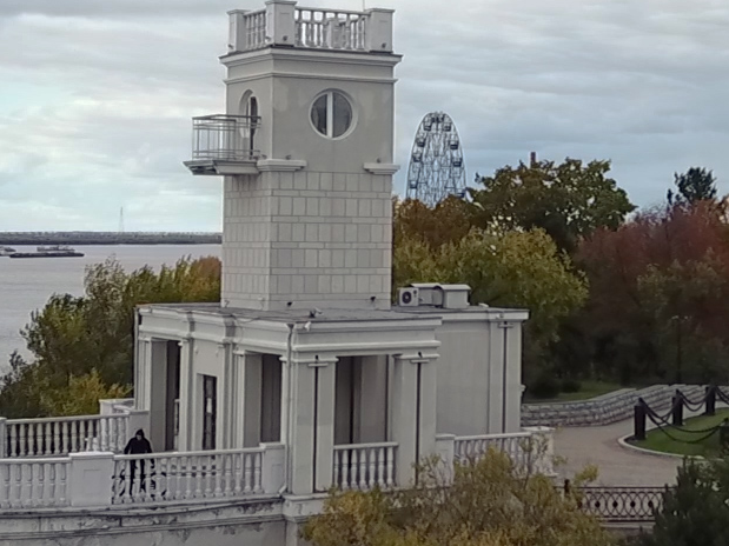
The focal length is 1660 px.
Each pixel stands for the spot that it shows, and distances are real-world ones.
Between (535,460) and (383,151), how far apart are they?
7.14 metres

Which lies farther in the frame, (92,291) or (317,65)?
(92,291)

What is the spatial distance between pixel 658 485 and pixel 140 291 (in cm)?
3240

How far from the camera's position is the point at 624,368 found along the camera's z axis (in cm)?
6643

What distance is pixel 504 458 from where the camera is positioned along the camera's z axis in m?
28.8

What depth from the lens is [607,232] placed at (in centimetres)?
7706

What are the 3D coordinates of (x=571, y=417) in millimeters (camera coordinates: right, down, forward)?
(6144, 4305, 49501)

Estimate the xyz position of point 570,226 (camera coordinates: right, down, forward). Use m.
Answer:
(9.68, -2.15, 78.24)

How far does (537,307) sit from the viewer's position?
58.0m

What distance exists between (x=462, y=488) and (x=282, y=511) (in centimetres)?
347

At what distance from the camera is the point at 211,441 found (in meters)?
34.1

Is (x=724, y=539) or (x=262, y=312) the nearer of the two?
(x=724, y=539)

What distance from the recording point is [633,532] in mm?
31022

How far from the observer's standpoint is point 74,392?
167 ft

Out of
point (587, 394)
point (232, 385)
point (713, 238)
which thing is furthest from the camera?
point (713, 238)

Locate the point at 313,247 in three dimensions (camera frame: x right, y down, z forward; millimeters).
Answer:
(-960, -506, 33334)

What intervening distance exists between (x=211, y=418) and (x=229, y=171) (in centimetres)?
493

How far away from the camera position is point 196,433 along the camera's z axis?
34372 mm

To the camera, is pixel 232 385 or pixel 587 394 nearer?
pixel 232 385

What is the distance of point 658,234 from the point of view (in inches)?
2995

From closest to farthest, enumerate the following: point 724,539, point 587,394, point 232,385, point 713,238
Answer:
1. point 724,539
2. point 232,385
3. point 587,394
4. point 713,238

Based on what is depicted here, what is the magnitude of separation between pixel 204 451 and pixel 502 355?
254 inches

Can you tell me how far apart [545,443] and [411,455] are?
249cm
